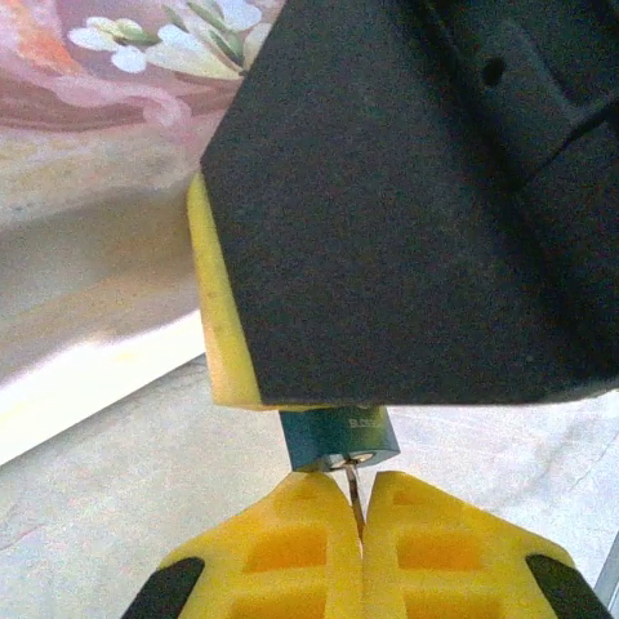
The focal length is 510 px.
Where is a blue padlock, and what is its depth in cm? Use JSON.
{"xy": [337, 436], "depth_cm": 8.6}
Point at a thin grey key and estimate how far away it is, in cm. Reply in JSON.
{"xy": [353, 488], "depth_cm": 8.5}
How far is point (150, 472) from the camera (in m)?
0.135
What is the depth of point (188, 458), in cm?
14.0
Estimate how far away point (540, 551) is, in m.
0.065
